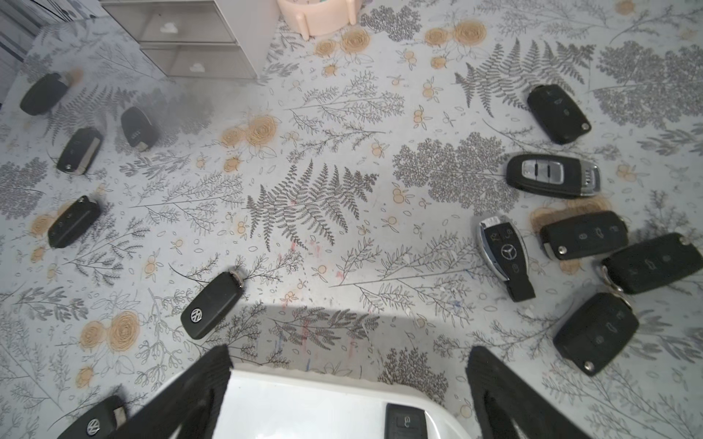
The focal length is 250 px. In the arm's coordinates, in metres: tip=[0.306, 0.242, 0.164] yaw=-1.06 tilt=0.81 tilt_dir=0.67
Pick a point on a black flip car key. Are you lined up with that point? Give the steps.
Black flip car key: at (201, 316)
Going straight down, the gripper lands at: (375, 331)
Offset right in the image ≈ -0.172 m
Offset up in the image ≈ 0.012 m
Image right, in the arm's axes = (cos(yaw), sin(yaw)) = (cos(-1.06), sin(-1.06)) = (0.489, -0.872)
Image up, in the arm's axes = (-sin(yaw), cos(yaw)) = (0.872, 0.489)
Move = offset right · image right + offset up · image up = -0.172 · (0.489, -0.872) + 0.012 · (0.872, 0.489) = (-0.074, 0.156) m
New position = tip + move = (0.306, 0.242) + (-0.074, 0.156) = (0.232, 0.398) m
Length of the move = √((-0.074)² + 0.156²) = 0.173 m
Lined up (within 0.02 m)? 0.173 ≥ 0.02, so no
